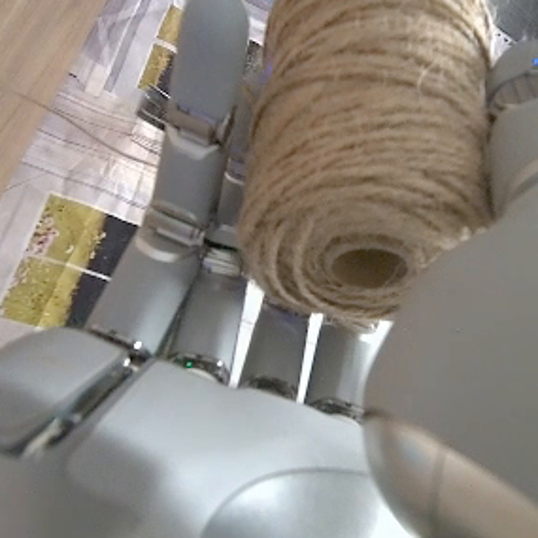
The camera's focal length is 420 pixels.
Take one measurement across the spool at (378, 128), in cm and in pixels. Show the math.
Actual span ≈ 5.1 cm
Endpoints: (253, 124), (487, 133)
Span in the image = √((487 − 253)² + (133 − 124)²) = 234 px
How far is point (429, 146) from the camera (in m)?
0.081
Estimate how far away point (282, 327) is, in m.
0.125
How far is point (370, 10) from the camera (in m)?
0.089
